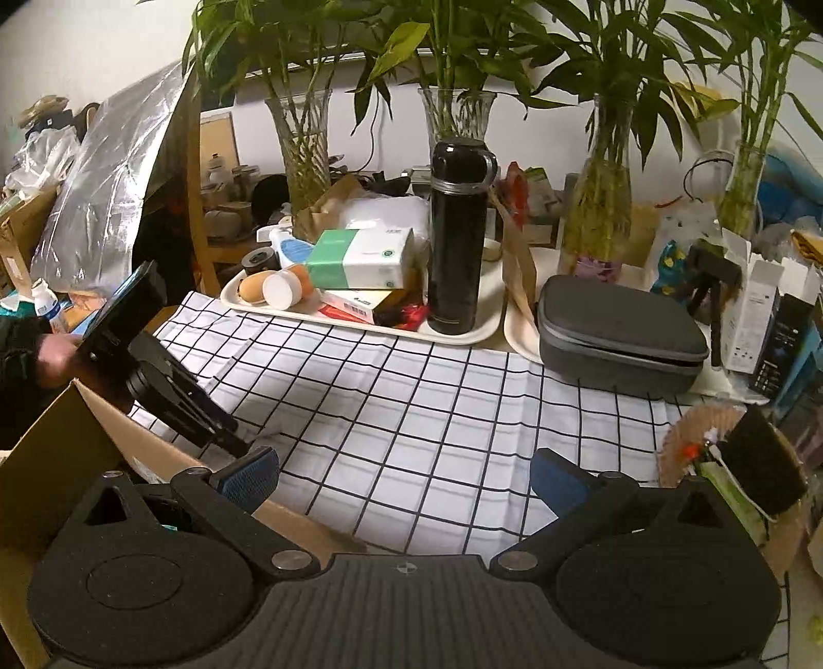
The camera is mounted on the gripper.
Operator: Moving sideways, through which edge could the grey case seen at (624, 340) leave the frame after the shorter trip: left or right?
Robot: Right
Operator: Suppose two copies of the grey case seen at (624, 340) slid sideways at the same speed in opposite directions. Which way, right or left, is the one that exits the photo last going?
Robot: Left
